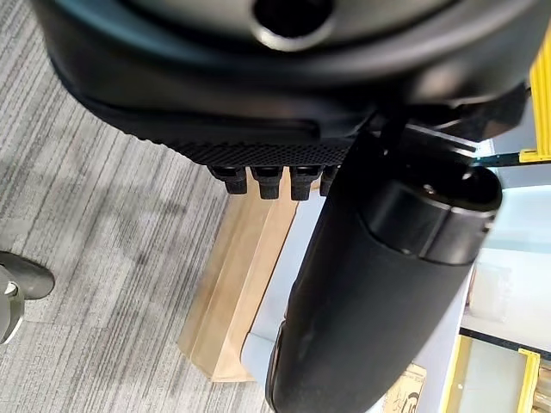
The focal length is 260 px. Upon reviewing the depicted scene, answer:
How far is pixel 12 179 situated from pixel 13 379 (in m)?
0.35

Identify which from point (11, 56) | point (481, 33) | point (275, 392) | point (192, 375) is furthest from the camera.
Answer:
point (192, 375)

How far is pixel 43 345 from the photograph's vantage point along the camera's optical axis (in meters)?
0.48

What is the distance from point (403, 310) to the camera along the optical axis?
2.60 inches

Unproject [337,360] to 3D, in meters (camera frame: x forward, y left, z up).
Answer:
(0.075, -0.014, -0.040)

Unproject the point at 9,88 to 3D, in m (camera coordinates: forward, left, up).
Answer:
(0.424, 0.467, 0.219)

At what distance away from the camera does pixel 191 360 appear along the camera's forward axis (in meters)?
0.57

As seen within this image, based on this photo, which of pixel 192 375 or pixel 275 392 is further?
pixel 192 375

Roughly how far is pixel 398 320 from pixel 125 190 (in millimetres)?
609

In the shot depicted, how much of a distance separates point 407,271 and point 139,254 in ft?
2.05

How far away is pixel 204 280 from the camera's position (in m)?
0.65

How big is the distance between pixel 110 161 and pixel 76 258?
19.9cm

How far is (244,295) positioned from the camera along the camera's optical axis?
0.56 m

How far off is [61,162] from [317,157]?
0.58 m

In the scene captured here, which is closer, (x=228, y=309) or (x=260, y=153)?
(x=260, y=153)

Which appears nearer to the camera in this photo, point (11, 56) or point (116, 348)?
point (11, 56)

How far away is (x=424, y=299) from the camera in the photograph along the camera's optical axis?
2.56 inches

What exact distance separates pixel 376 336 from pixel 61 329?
2.140 feet

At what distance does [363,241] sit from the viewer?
0.202ft

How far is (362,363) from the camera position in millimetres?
75

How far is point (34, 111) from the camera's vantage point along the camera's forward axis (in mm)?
448

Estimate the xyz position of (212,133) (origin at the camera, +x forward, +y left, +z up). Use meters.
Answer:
(0.065, 0.019, 0.021)

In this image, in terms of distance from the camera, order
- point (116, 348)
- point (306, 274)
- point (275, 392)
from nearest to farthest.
point (306, 274) < point (275, 392) < point (116, 348)
